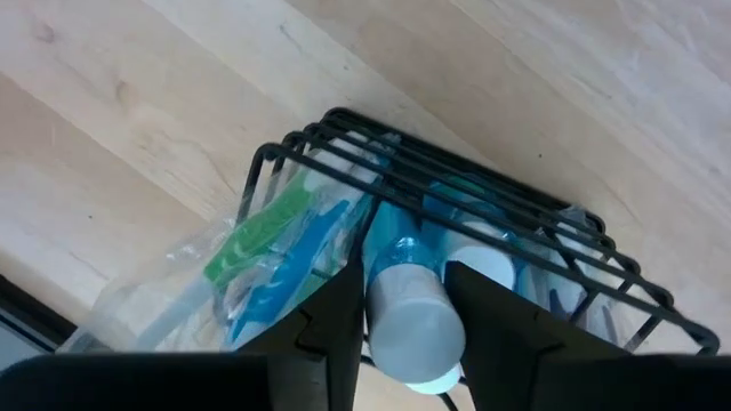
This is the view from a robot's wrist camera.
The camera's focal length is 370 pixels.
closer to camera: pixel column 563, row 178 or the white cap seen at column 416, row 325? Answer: white cap seen at column 416, row 325
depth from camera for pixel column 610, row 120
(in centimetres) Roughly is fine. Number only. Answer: 18
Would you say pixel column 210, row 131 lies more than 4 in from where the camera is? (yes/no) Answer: Yes.
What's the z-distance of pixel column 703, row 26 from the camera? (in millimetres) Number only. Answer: 166
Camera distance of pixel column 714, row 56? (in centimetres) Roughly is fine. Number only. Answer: 17
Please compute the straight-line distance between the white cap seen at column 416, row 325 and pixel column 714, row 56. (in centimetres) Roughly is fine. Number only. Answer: 20
